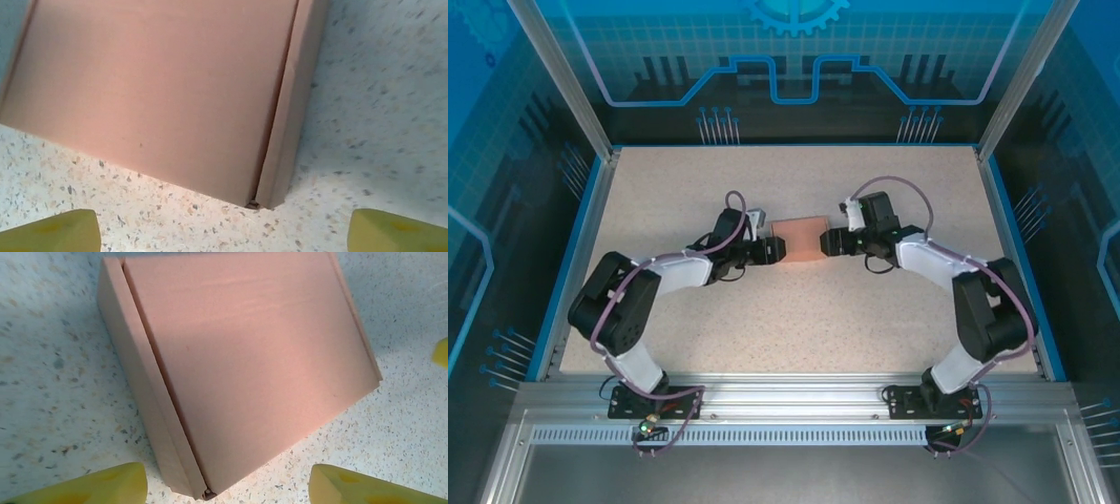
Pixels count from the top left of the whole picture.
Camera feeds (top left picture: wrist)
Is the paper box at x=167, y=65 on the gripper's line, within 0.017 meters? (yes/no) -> No.
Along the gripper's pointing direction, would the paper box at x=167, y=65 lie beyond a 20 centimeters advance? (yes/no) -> No.
